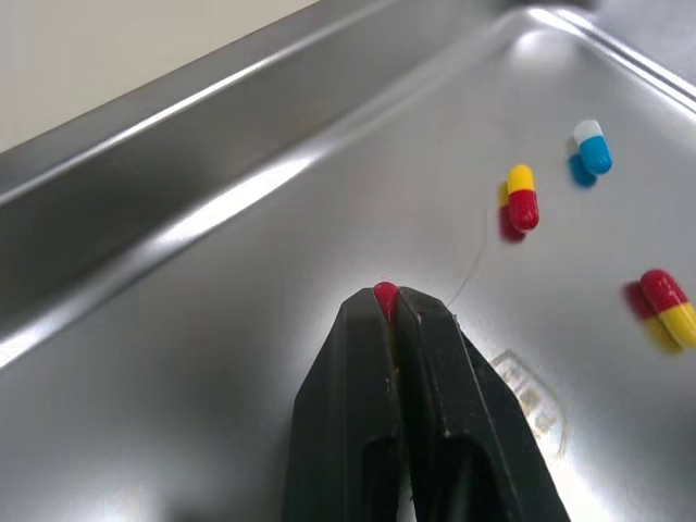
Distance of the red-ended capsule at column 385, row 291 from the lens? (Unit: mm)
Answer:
~103 mm
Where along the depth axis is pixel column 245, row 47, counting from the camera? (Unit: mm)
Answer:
~112 mm
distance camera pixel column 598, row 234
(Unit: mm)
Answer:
~123 mm
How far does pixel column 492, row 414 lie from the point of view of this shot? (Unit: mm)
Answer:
~61 mm
